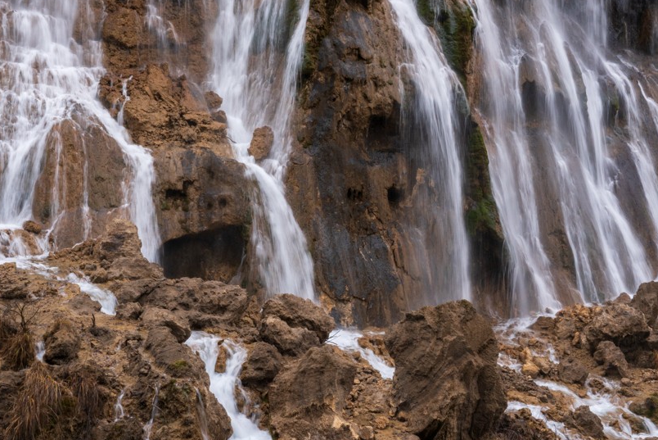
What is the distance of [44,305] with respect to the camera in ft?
33.3

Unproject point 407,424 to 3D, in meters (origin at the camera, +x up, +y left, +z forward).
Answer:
(-2.52, -0.98, 9.66)

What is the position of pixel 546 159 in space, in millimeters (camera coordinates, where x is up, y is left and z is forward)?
(1530, -5448, 19265)

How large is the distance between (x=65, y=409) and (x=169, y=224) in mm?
6552

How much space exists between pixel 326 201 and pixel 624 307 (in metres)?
5.99

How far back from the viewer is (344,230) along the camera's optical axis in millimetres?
15105

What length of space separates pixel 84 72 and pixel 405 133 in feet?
22.5

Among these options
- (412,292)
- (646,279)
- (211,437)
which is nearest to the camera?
(211,437)

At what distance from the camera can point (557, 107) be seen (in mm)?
20320

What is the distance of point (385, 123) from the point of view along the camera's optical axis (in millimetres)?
15662

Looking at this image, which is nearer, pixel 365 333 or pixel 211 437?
pixel 211 437

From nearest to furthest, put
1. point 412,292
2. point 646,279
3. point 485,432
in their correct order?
point 485,432, point 412,292, point 646,279

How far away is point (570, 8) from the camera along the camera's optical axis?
2362cm

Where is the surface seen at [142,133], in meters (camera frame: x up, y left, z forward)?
(1.70, 3.67, 15.14)

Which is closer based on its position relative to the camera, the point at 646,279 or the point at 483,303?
the point at 483,303

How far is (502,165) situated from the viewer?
18403mm

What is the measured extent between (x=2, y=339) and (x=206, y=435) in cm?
274

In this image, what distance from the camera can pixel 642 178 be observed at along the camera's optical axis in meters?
21.6

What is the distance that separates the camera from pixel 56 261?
12439 millimetres

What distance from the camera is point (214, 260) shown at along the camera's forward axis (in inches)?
555

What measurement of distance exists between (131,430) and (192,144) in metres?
8.07

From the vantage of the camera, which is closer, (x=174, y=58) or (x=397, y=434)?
(x=397, y=434)

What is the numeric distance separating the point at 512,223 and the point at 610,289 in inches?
121
